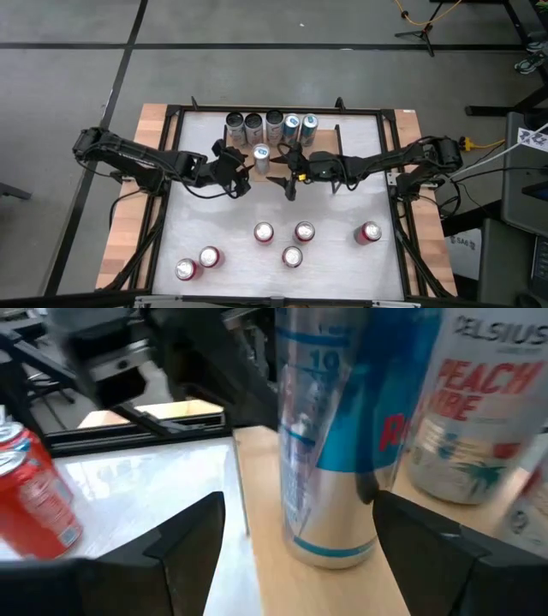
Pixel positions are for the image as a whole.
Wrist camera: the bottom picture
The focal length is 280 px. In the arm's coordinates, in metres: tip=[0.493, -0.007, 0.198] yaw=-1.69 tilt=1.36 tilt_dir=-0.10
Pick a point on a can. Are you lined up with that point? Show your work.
Can: at (329, 446)
Going straight down, the gripper lands at: (300, 582)
Offset right in the image ≈ 0.011 m
Offset up in the image ≈ 0.000 m
Image right, in the arm's axes = (cos(yaw), sin(yaw)) = (cos(-1.69), sin(-1.69)) = (-0.119, -0.993)
Image up, in the arm's axes = (-sin(yaw), cos(yaw)) = (0.993, -0.119)
Move = offset right × image right + offset up × image up = 0.011 × (-0.119, -0.993) + 0.000 × (0.993, -0.119) = (-0.001, -0.011) m
New position = tip + move = (0.493, -0.007) + (-0.001, -0.011) = (0.492, -0.018) m
Distance to move = √((-0.001)² + (-0.011)²) = 0.011 m
Lined up (within 0.02 m)? 0.011 < 0.02, so yes
